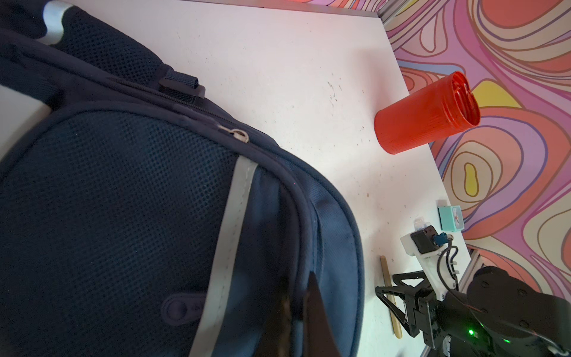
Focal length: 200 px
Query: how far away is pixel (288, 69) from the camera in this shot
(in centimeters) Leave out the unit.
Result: 37.2
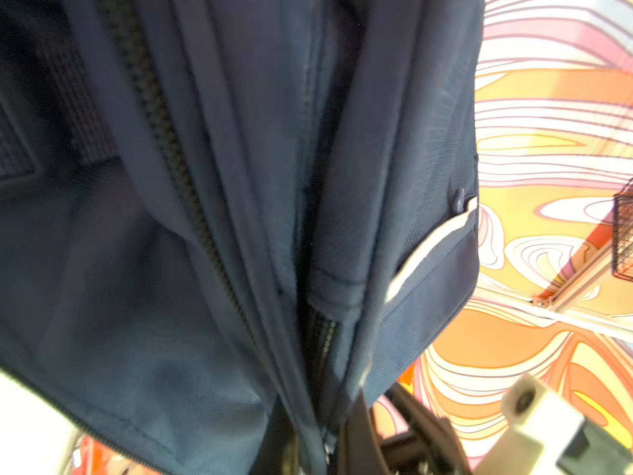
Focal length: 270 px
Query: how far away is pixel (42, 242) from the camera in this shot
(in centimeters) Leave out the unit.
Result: 6.4
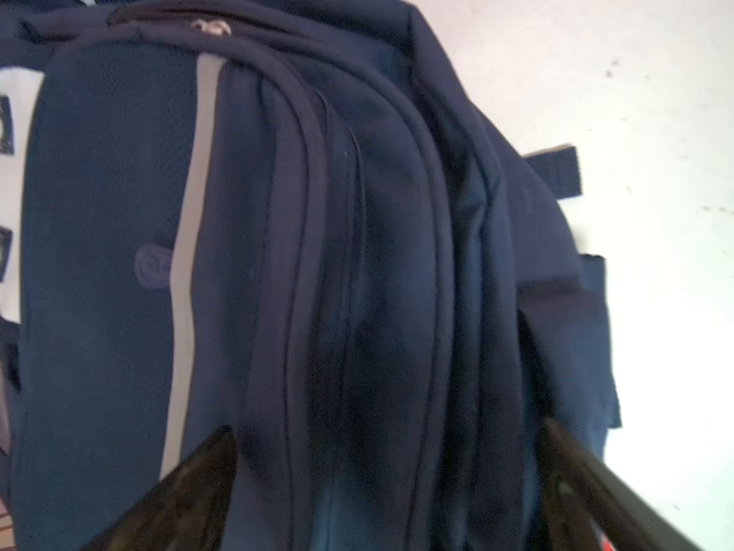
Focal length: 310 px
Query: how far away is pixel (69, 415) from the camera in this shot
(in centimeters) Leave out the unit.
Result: 13.9
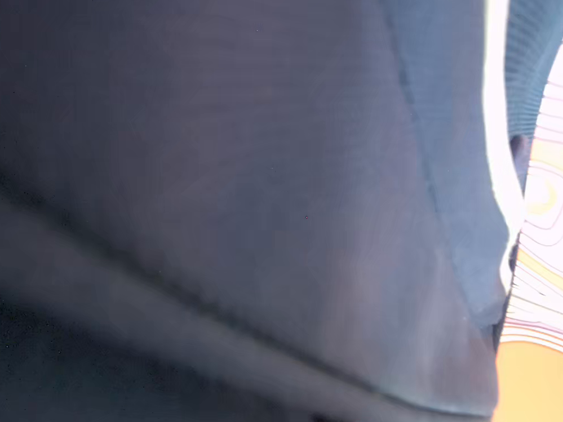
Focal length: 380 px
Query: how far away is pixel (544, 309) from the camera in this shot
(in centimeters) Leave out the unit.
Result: 71.8
